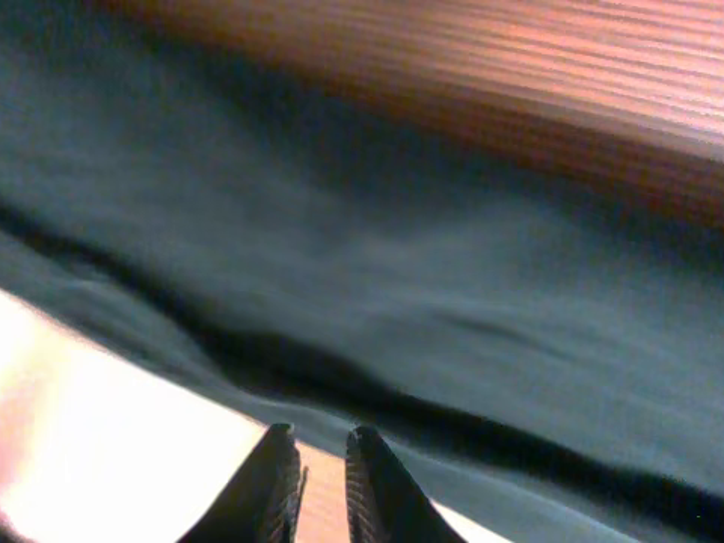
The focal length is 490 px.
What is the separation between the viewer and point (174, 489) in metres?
0.222

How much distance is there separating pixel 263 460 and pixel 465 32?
0.086 meters

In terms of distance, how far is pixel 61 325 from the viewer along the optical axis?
18.6 cm

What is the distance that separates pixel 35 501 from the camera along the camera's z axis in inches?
11.42

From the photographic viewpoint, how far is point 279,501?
0.235ft

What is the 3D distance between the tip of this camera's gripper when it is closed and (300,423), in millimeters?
71

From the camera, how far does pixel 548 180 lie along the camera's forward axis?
105mm

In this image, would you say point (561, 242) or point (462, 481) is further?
point (462, 481)

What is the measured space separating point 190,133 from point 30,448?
23.2 centimetres

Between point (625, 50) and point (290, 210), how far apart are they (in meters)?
0.080

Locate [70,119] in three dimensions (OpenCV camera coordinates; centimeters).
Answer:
(-8.6, -4.5, 13.6)

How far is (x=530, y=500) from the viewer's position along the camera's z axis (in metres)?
0.148

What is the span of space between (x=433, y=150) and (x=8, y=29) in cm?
12.2

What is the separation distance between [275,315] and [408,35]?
85 mm

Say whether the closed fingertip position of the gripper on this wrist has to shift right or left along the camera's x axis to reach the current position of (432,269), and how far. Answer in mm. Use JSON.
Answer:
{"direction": "right", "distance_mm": 26}

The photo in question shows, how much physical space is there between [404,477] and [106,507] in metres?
0.257

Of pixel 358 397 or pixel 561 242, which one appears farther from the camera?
pixel 358 397

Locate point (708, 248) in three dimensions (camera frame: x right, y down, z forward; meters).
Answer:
(0.068, -0.005, 0.102)

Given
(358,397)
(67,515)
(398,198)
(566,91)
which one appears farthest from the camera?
(67,515)

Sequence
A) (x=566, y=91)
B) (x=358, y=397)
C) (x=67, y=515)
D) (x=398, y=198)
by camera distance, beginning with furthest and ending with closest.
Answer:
(x=67, y=515) > (x=358, y=397) > (x=398, y=198) > (x=566, y=91)

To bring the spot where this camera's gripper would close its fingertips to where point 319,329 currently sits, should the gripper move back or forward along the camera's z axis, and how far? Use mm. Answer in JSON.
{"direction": "forward", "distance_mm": 49}

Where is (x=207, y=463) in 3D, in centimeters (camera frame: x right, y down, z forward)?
(-6.5, 8.1, 20.1)

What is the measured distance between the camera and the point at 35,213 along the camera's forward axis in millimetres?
159

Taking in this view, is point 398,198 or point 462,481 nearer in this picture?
point 398,198

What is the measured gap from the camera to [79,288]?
16.9 cm

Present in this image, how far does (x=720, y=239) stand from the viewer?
0.101 m

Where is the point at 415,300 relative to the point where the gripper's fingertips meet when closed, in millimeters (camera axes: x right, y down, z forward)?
(22, -27, 36)
